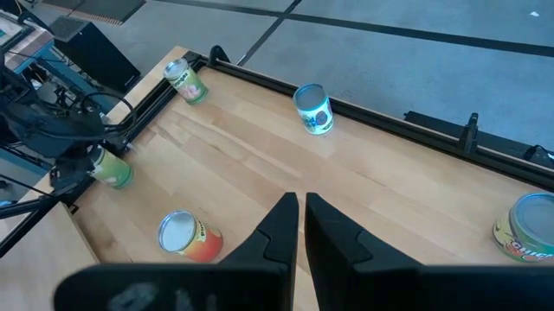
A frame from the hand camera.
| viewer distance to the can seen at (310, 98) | 52 centimeters. |
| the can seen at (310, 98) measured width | 6 centimeters. |
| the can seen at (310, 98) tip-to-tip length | 10 centimeters. |
